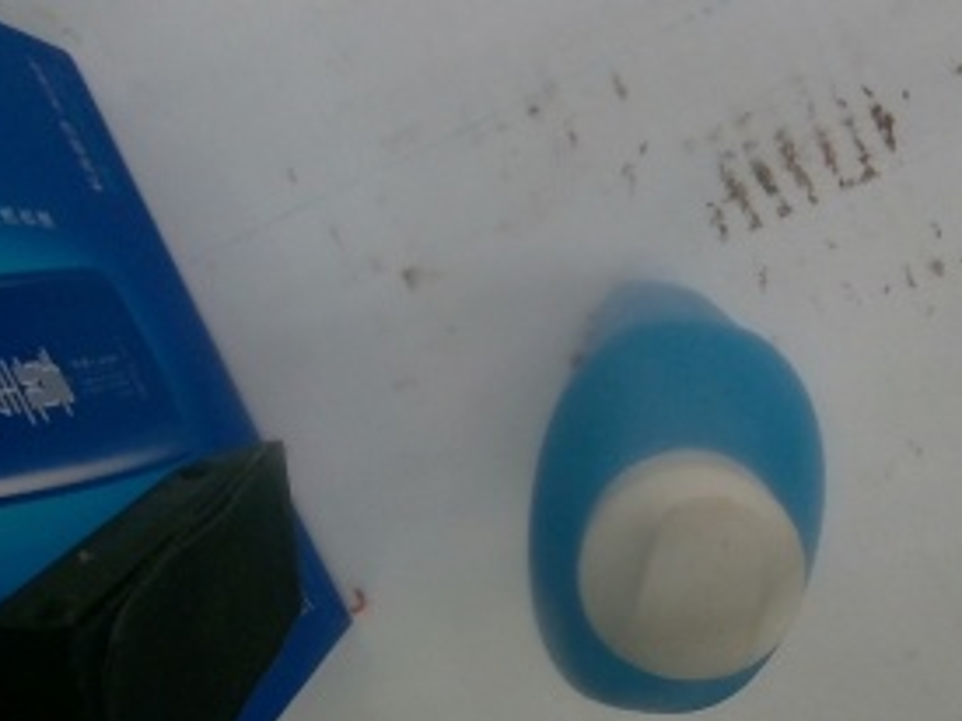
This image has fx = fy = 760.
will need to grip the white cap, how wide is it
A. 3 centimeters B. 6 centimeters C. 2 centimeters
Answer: A.
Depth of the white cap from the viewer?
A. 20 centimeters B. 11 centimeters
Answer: B.
